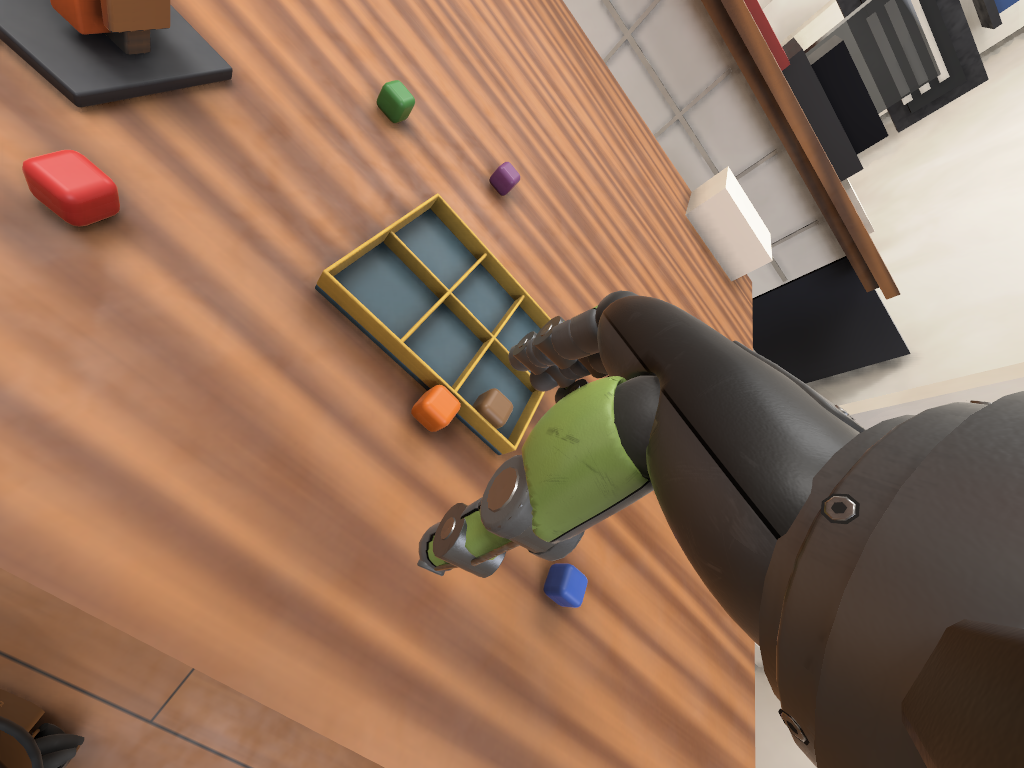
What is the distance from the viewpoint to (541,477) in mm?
96

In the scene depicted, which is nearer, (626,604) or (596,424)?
(596,424)

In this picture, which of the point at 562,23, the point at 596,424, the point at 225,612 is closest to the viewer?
the point at 596,424

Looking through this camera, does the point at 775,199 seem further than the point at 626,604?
Yes

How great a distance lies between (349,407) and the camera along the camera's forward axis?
26.5 centimetres

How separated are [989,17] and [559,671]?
3753mm

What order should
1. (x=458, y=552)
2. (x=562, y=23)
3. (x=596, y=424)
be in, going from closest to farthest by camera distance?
(x=596, y=424), (x=458, y=552), (x=562, y=23)

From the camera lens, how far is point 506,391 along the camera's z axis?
353 mm

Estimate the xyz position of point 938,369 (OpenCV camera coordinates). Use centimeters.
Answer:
(137.3, -4.7, 126.2)

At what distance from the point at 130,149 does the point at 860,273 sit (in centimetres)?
150.5

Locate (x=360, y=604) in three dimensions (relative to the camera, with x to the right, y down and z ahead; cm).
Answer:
(-8.9, 13.0, 23.1)

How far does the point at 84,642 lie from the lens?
25.08 inches

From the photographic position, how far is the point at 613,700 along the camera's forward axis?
0.323 metres

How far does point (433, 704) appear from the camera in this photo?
0.781 feet

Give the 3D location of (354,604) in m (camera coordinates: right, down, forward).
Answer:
(-0.092, 0.129, 0.229)

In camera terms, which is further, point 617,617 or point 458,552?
point 617,617

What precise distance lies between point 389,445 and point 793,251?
1.396 m

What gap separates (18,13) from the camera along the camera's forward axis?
0.698 ft

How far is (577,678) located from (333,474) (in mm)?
247

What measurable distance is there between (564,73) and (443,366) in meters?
0.688

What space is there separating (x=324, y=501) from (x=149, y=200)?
0.206 metres

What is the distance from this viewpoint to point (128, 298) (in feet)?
0.689

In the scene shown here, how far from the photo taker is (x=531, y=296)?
16.99 inches
